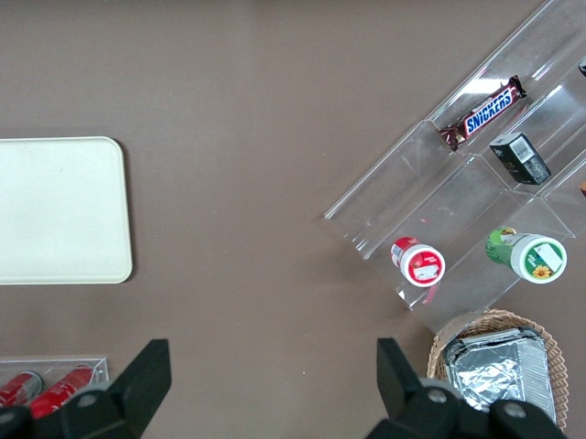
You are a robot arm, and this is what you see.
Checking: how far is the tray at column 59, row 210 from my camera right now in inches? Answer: 25.1 in
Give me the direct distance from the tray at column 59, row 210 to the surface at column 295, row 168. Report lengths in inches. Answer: 16.4 in
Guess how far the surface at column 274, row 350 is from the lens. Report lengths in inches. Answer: 26.0 in
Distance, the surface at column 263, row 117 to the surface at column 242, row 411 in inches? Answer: 21.1 in
